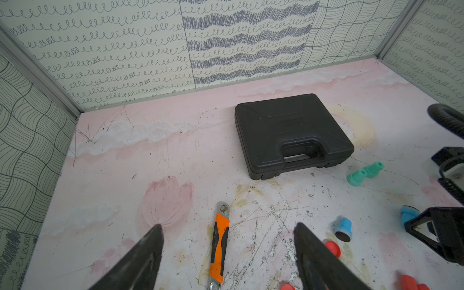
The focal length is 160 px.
Operator: For grasp planning: is the width of the black case at column 284, row 127 less than 0.1m? Answer yes or no.
Robot: No
Operator: Which is it in the photo: is the black case at column 284, row 127 up or down from the orange-handled adjustable wrench at column 221, row 224?
Robot: Up
